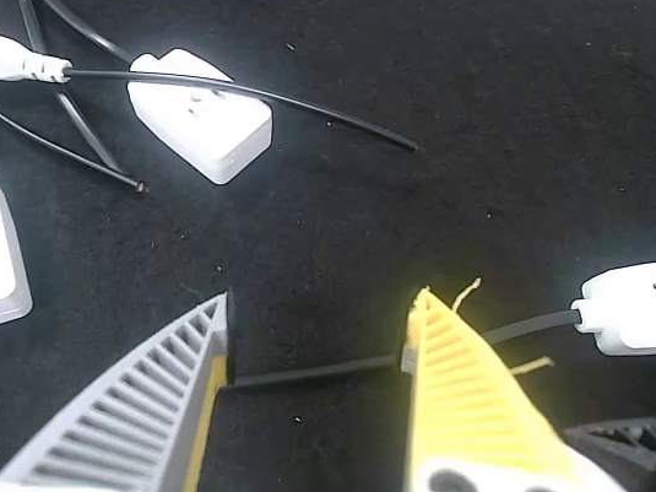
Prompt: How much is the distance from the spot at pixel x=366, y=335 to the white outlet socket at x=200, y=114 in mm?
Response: 94

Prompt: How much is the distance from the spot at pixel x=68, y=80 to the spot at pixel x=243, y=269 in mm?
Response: 101

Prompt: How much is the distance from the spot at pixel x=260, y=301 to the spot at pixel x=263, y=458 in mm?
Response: 48

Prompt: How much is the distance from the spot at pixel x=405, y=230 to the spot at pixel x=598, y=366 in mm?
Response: 79

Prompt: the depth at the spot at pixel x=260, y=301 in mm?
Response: 184

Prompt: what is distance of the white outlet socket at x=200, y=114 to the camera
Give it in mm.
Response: 189

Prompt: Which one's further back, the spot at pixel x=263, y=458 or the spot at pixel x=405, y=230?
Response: spot at pixel x=405, y=230

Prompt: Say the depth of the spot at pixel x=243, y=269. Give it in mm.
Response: 187

